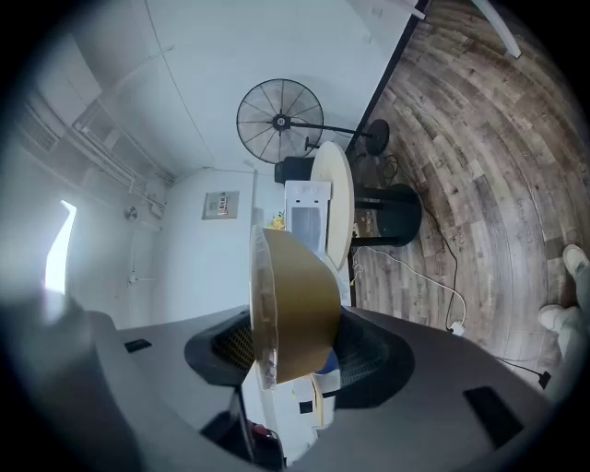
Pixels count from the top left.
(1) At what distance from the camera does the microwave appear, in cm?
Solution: 84.8
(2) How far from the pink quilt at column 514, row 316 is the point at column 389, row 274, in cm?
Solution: Pink quilt not found.
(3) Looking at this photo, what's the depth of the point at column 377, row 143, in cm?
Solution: 117.8
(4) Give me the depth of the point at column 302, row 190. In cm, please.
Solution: 69.3
